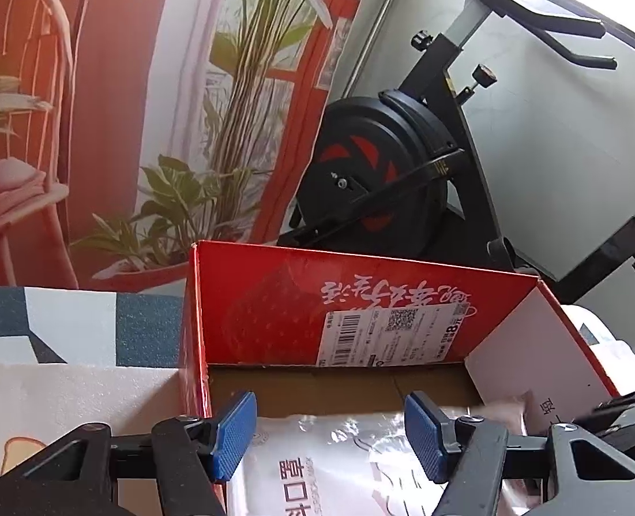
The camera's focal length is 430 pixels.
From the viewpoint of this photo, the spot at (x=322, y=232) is 125.6cm away.
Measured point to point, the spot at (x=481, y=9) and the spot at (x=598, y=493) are 100.5cm apart.
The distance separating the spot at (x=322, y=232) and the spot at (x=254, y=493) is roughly 103.6cm.
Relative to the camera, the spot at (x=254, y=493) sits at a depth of 24.6cm.
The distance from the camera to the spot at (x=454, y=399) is 37.7cm.
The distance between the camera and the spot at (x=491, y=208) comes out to 94.2cm.
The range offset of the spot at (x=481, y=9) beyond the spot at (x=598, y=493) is 74.2cm.
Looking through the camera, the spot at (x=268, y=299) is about 30.2cm away.
